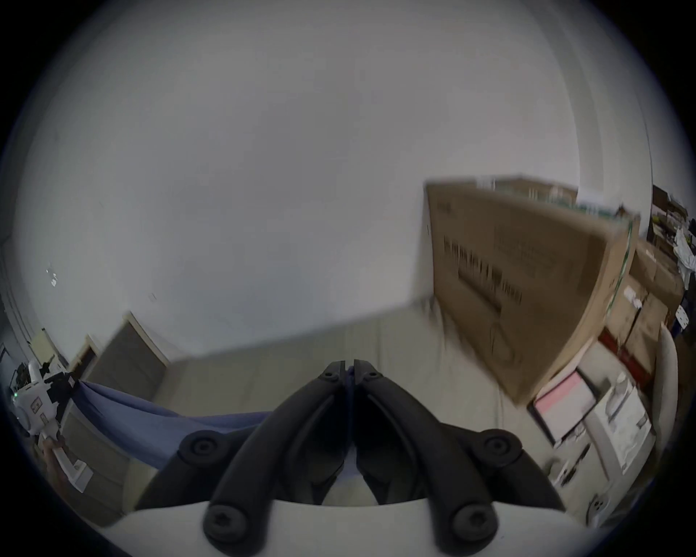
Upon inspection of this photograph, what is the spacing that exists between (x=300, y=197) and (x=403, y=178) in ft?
1.13

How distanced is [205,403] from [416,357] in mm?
776

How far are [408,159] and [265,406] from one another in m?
0.92

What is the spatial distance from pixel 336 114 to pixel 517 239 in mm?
588

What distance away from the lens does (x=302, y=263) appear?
71.6cm

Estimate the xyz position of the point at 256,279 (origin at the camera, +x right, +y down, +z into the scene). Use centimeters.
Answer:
(-33.7, 0.2, 71.3)

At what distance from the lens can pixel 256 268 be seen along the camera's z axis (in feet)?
2.28

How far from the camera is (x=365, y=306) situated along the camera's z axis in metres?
0.85

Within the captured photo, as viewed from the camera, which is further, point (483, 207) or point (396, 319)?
point (396, 319)

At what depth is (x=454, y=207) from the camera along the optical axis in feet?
1.71

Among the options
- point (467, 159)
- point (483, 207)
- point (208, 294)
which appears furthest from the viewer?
point (208, 294)

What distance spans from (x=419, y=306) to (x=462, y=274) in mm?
250

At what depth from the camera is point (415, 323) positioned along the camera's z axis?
71.1cm

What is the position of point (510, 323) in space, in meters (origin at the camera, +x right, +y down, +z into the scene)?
(0.389, 0.106, 0.385)

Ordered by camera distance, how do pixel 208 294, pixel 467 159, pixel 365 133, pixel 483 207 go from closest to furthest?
pixel 483 207, pixel 365 133, pixel 467 159, pixel 208 294

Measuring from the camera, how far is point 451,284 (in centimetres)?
66.2

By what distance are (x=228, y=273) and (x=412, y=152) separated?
77.6 cm

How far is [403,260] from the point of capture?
77.7 centimetres

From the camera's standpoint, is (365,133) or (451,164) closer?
(365,133)

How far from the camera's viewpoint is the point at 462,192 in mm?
459

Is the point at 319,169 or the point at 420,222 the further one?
the point at 420,222

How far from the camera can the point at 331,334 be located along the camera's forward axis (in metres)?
0.76

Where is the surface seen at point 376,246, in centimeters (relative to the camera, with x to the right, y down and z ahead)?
(10.1, -11.7, 73.1)
